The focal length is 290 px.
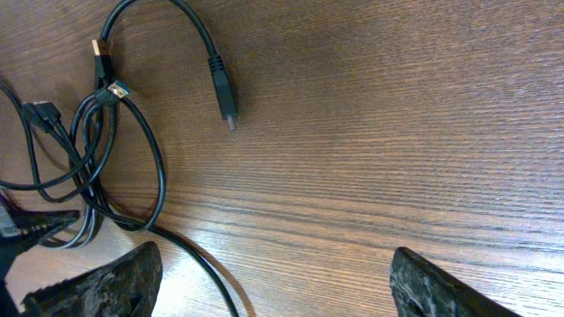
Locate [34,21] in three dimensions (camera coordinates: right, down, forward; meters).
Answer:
(-0.269, -0.149, 0.311)

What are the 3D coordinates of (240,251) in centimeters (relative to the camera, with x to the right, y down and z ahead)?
(-3.3, 7.3, 23.0)

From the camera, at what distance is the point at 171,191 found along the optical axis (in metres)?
0.255

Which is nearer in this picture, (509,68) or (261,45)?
(509,68)

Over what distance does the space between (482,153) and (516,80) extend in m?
0.037

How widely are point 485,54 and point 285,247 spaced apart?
6.47 inches

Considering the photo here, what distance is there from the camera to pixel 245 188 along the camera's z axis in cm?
21.9

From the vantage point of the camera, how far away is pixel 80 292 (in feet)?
0.206

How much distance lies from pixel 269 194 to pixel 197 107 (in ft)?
0.291

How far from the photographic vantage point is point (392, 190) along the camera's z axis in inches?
6.75

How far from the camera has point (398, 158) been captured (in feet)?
0.549

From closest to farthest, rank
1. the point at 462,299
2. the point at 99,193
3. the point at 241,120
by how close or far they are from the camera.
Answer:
the point at 462,299
the point at 241,120
the point at 99,193

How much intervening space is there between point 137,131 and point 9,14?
242mm

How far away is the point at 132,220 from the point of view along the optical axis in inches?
10.95

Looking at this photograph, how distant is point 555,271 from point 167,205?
0.861 ft

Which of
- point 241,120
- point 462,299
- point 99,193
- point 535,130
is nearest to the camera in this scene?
point 462,299

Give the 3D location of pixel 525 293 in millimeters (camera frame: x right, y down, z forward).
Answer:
(124, 69, 150)

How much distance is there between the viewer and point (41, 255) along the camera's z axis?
38.7cm

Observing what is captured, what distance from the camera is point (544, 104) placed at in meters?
0.136

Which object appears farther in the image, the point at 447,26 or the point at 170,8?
the point at 170,8

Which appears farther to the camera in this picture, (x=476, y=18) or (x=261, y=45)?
(x=261, y=45)

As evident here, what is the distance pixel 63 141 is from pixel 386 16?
1.036 feet

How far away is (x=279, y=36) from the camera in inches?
7.41
